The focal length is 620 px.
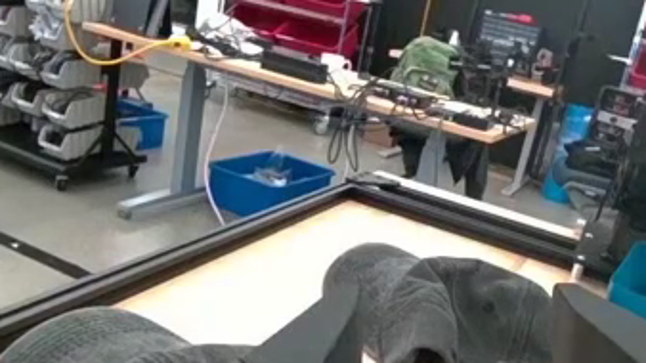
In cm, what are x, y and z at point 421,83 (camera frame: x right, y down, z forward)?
(48.2, -47.3, 297.1)

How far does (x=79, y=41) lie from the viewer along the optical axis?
2866 mm

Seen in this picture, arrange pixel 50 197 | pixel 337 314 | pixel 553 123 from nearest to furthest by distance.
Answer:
pixel 337 314 < pixel 50 197 < pixel 553 123

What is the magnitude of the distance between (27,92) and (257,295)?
3009 mm

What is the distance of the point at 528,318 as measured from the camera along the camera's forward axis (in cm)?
49.0

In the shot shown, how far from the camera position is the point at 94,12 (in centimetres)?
288.2

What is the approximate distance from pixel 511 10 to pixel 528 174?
4.059 ft

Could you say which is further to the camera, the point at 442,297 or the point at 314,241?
the point at 314,241

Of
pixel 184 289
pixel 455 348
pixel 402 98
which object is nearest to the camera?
pixel 455 348

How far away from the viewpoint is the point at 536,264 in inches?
28.26

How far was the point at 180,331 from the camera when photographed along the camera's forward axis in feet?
1.527

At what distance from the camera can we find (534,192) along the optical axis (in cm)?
397.4

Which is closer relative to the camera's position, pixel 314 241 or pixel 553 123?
pixel 314 241

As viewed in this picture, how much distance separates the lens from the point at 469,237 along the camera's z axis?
772mm

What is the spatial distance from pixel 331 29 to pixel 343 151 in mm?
1577

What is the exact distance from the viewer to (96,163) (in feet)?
10.620

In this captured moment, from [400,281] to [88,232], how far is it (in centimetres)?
245.9

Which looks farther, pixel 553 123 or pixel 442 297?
pixel 553 123

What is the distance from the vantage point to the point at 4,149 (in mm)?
3173

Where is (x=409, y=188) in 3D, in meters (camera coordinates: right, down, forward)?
(0.129, 0.010, 0.899)

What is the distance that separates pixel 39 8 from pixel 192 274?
278.2 cm

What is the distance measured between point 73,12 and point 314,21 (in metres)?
2.524

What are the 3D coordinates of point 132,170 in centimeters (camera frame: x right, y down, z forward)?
(-101.0, -5.2, 350.9)
